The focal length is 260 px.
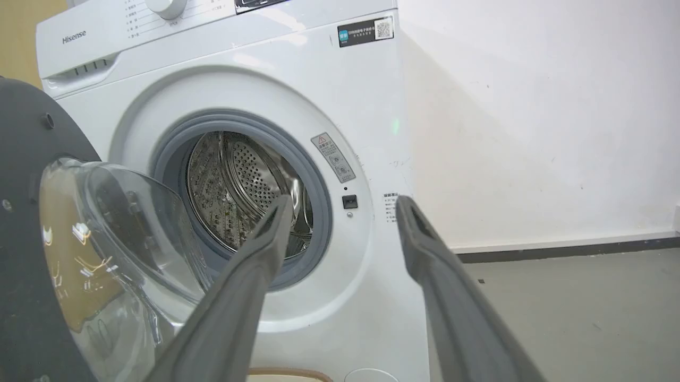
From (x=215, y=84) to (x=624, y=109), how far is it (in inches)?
40.78

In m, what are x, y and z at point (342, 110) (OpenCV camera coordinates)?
(0.006, -0.107, 0.350)

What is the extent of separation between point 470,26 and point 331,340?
2.768 ft

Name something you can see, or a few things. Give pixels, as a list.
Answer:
- door [52, 239]

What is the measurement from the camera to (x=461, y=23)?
69.3 cm

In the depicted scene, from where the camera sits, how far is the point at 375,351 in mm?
483

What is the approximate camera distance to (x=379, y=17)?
0.307m

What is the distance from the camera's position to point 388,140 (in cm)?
35.0

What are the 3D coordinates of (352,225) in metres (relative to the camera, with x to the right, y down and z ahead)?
(0.022, 0.057, 0.421)

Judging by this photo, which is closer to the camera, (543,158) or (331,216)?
(331,216)

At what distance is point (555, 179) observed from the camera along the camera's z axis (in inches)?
31.03

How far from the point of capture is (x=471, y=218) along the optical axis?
2.872 feet

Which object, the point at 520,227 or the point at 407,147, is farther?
the point at 520,227

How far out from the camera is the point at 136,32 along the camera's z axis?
1.211ft

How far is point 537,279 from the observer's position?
0.809 meters

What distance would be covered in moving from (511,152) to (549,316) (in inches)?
18.60

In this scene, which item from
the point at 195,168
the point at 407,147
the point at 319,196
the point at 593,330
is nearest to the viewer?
the point at 407,147

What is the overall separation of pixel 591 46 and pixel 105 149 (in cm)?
114.2
